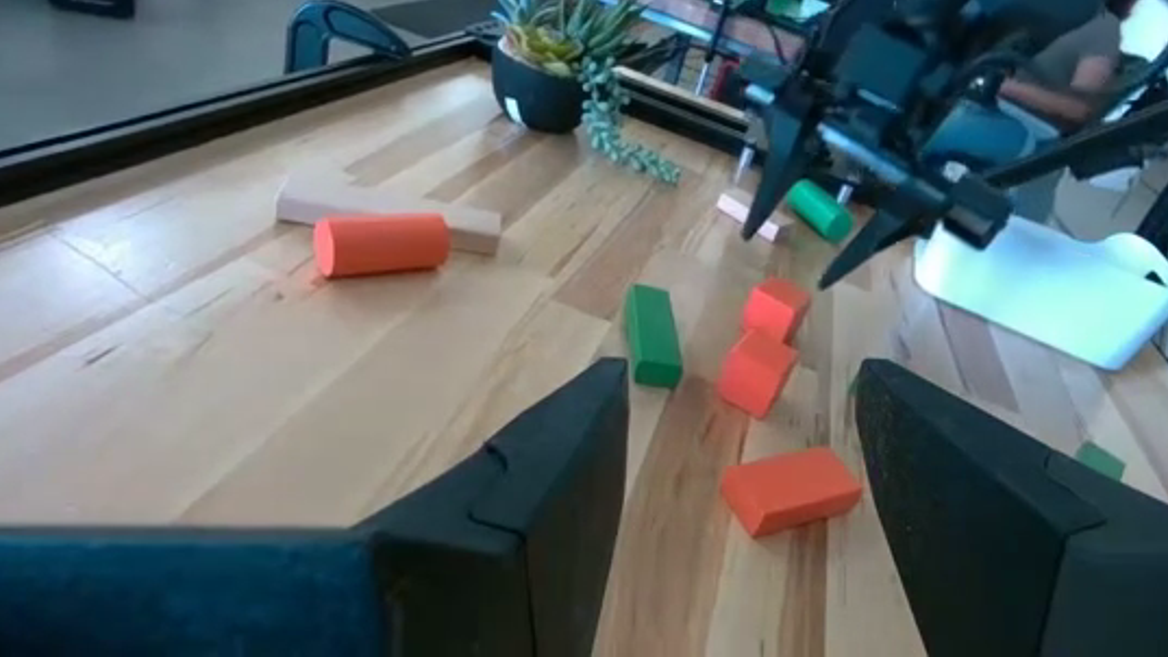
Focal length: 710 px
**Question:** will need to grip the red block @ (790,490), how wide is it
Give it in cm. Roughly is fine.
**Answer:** Maybe 3 centimeters.

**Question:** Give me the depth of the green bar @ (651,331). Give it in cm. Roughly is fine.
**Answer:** Its depth is about 38 centimeters.

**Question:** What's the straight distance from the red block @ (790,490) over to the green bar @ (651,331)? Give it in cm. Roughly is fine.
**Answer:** approx 12 centimeters

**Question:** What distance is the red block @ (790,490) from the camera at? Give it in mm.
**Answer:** 310 millimeters, roughly.

